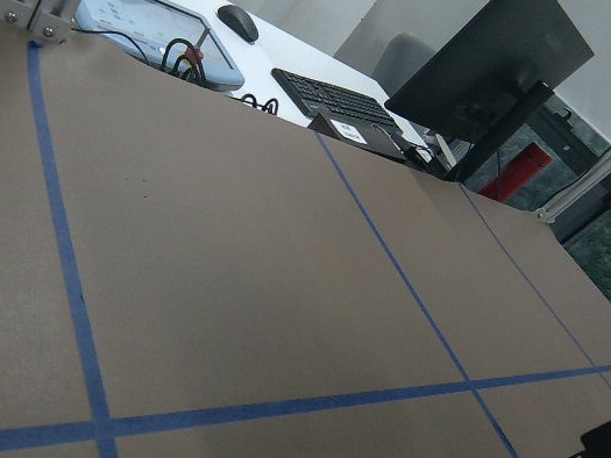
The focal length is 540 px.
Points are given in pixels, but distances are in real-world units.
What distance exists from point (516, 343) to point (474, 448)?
0.849ft

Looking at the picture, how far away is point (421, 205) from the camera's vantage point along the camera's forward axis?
0.84 meters

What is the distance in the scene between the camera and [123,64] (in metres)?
0.55

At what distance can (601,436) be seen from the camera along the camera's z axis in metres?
0.28

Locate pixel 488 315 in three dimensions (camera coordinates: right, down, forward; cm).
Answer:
(23.7, 11.2, 71.3)

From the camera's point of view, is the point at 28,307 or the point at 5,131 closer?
the point at 28,307

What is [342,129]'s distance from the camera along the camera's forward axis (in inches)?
38.22

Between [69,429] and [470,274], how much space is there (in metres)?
0.61

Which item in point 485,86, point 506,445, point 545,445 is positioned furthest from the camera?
point 485,86

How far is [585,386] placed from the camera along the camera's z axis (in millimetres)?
766

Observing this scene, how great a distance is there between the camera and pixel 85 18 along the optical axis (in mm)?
736

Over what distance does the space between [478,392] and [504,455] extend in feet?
0.22

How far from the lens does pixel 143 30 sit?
82.5 centimetres

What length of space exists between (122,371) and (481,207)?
34.40 inches

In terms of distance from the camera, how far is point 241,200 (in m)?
0.52

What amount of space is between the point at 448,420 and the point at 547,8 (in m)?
0.80

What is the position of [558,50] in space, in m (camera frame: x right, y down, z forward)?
(0.505, -0.358, 1.095)

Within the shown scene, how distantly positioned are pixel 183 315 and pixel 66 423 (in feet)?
0.37

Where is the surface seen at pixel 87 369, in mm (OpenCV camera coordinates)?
(-121, 78, 296)

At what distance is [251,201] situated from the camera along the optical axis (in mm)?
528

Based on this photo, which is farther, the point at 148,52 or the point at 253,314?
the point at 148,52

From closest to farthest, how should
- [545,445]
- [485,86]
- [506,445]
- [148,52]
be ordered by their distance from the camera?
[506,445] → [545,445] → [148,52] → [485,86]

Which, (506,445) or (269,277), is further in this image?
(506,445)
